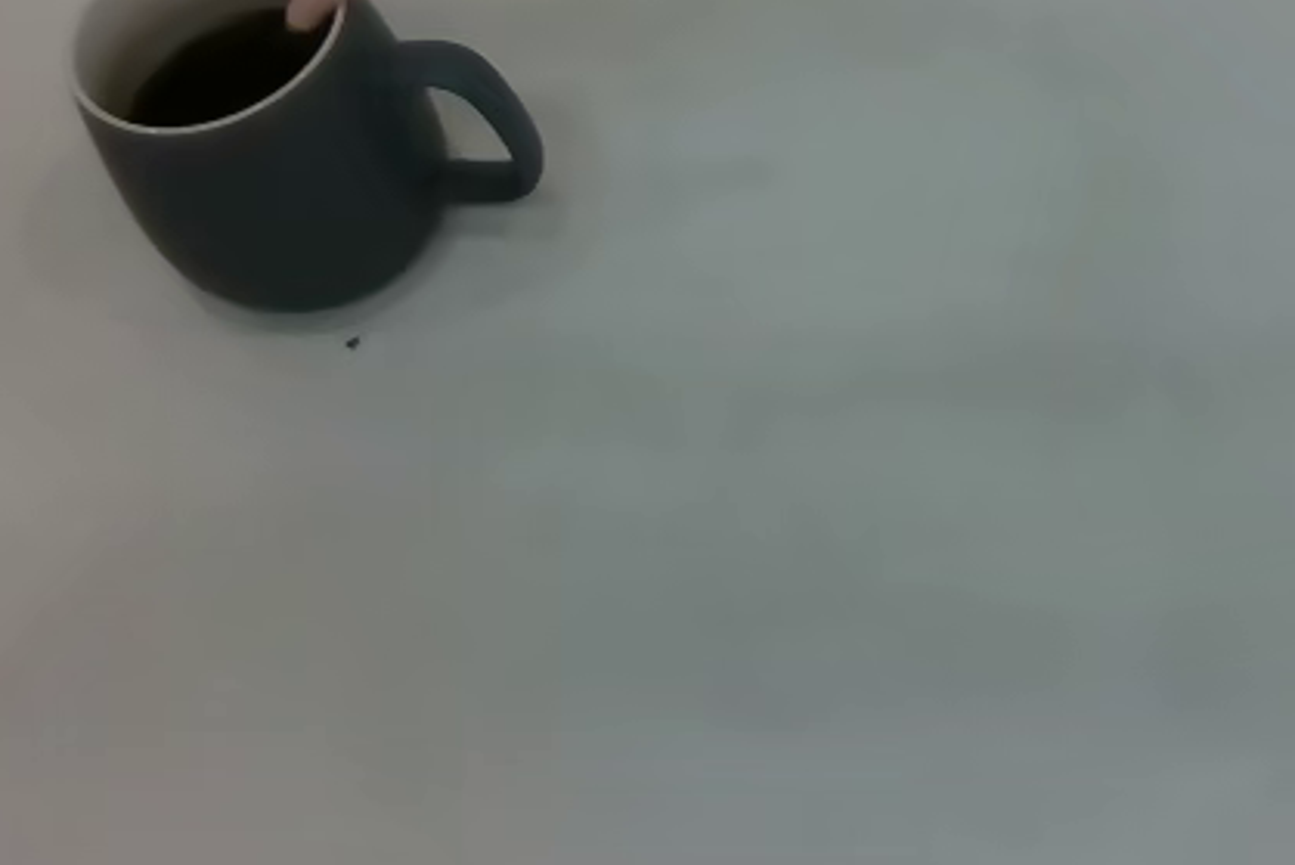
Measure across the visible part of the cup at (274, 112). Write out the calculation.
Actual span ≈ 9.2 cm
Opposite edges: (128, 206), (391, 38)
Span in pixels = √((391 - 128)² + (206 - 38)²) = 312 px
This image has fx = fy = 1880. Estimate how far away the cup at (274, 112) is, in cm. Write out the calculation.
Depth = focal length × actual span / span in pixels = 1880 × 9.2 / 312 = 55.4 cm
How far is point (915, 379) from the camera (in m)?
0.572
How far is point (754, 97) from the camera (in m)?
0.632
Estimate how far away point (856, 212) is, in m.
0.605
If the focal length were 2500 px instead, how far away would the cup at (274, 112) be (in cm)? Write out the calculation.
Depth = focal length × actual span / span in pixels = 2500 × 9.2 / 312 = 73.7 cm
